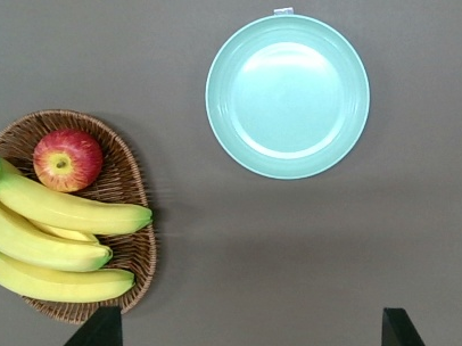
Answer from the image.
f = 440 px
Input: side-to-side offset of the wicker basket seen at 120,184 from fingertips
Output: 19.5 cm to the left
Input: In this picture, how far from the camera is the plate seen at 286,97?
Output: about 54.5 cm
Input: How far does the hand need to go straight ahead to be even with the wicker basket seen at 120,184?
Output: about 39.4 cm
